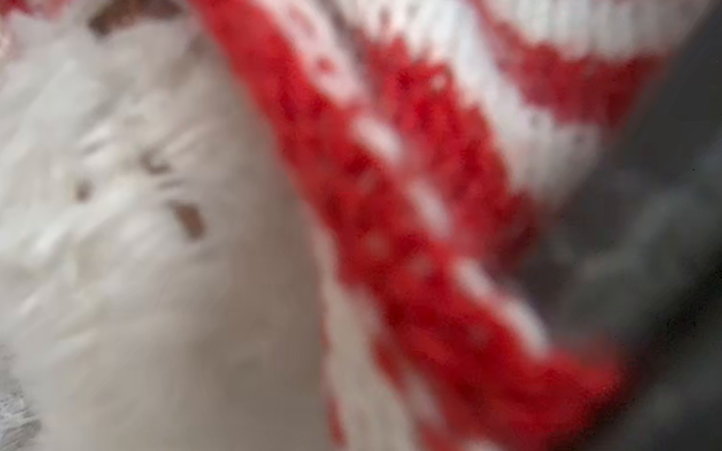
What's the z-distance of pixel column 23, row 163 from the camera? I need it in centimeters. Estimated at 5.6 centimeters.
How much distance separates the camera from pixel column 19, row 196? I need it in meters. Roughly 0.056 meters from the viewpoint.
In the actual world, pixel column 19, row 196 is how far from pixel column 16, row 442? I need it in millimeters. Best guess: 303 millimeters.
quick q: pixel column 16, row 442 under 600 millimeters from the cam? Yes
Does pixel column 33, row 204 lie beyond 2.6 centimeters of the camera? Yes
